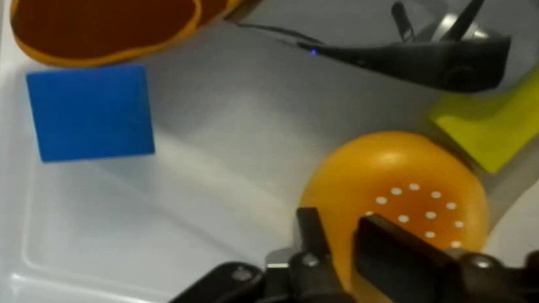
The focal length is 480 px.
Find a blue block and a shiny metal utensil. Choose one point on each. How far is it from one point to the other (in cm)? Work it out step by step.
Blue block: pixel (91, 117), depth ≈ 15.6 cm
Shiny metal utensil: pixel (446, 15), depth ≈ 15.2 cm
Gap across the image ≈ 11.8 cm
Depth gap = 15.6 - 15.2 = 0.4 cm
Total distance = sqrt(gap across the image^2 + depth gap^2) = sqrt(11.8^2 + 0.4^2) = 11.8 cm
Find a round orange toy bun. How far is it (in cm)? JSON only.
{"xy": [391, 175], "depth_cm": 15.8}
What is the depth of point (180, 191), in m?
0.193
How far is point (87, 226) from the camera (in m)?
0.201
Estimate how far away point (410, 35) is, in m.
0.154
